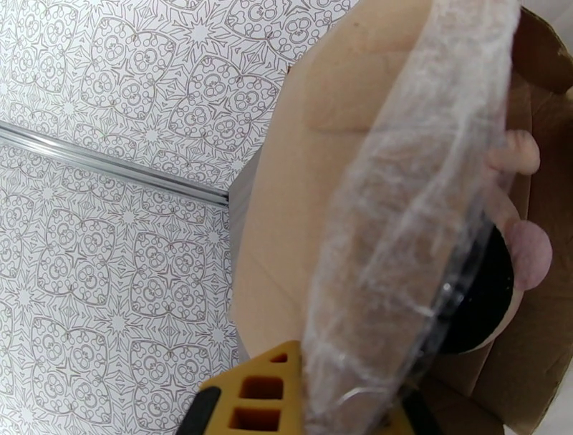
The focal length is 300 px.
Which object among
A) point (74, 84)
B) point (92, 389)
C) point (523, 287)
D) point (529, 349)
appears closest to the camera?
point (523, 287)

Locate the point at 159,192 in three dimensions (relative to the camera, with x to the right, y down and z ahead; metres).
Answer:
(-0.325, -0.036, 0.637)

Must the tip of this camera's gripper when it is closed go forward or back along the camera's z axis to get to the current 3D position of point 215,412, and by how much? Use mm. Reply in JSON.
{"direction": "back", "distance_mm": 41}

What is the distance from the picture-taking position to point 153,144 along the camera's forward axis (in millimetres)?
565

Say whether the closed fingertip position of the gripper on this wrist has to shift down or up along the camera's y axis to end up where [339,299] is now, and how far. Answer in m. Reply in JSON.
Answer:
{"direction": "up", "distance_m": 0.030}

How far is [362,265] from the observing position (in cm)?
5.8

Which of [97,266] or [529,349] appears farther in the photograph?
[97,266]

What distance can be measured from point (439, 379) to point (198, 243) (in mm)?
571

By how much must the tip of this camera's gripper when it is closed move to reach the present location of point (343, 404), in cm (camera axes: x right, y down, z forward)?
(0.6, -0.9, -4.0)

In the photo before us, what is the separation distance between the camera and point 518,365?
0.406 feet

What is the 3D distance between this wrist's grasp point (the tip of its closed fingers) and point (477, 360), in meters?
0.144

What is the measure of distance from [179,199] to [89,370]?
1.451 ft

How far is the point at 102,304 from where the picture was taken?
0.436 meters

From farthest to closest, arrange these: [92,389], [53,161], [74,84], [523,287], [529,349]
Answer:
[53,161]
[74,84]
[92,389]
[529,349]
[523,287]

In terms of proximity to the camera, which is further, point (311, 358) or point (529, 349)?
point (529, 349)

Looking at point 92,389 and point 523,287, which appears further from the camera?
point 92,389

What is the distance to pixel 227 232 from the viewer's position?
0.698 metres

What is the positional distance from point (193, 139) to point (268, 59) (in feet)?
0.750

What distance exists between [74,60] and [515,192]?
0.632 meters

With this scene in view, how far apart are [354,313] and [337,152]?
0.175 feet

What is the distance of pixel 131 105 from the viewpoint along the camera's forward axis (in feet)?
1.568

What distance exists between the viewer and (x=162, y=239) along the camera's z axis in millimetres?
586

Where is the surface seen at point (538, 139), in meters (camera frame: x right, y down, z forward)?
(0.153, -0.044, 0.141)

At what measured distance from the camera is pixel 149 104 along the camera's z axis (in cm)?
48.7

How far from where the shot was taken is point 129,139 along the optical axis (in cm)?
54.0

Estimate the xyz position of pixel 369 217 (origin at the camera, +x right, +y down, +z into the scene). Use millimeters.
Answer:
(14, 2, 62)

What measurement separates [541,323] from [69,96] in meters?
0.724
